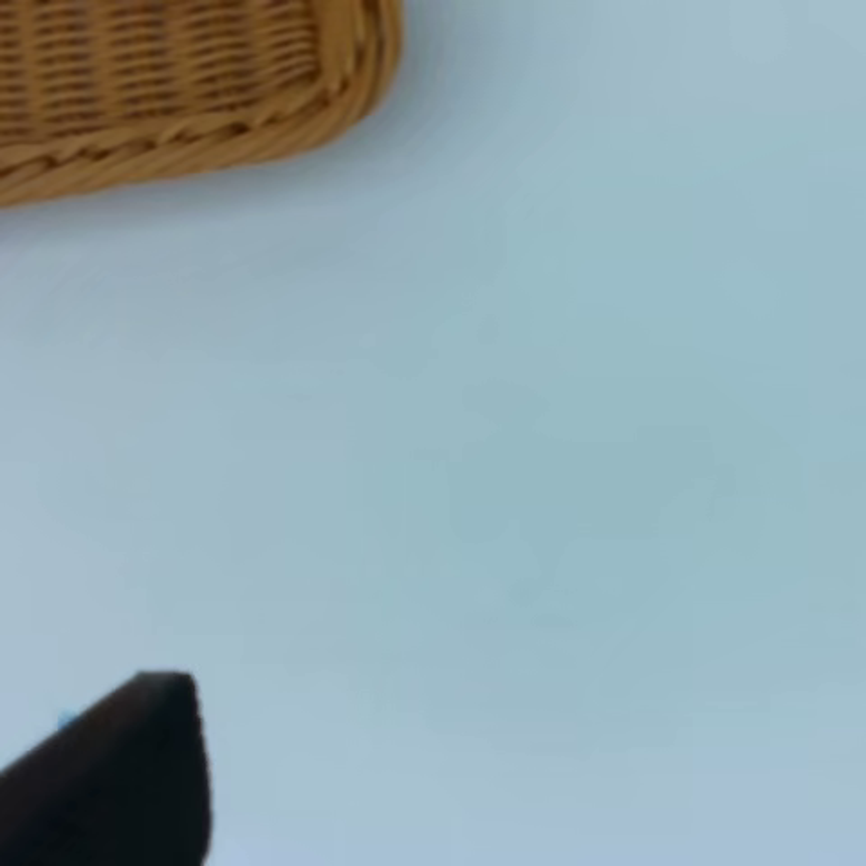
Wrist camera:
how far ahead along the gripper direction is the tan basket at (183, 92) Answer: About 28.6 cm
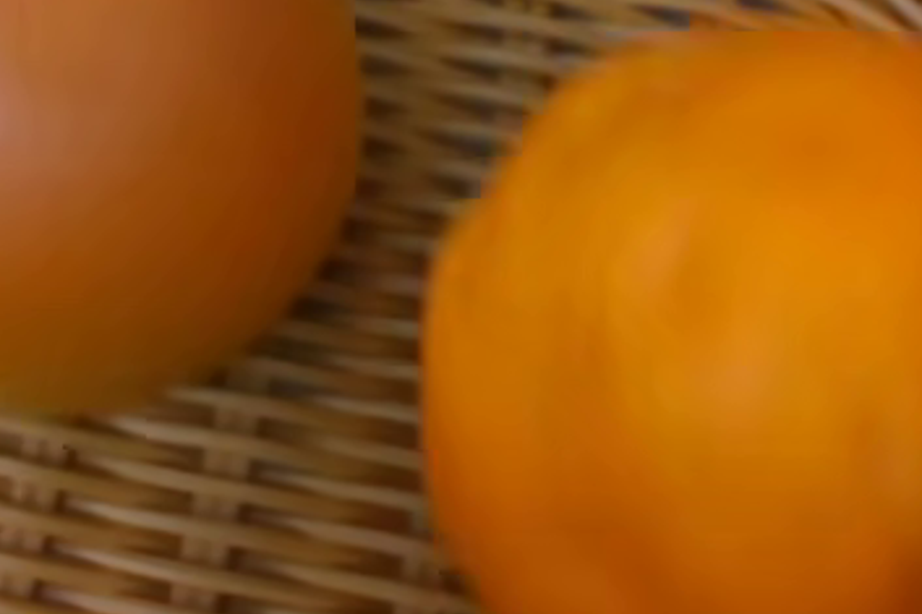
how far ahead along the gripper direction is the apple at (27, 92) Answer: About 4.5 cm
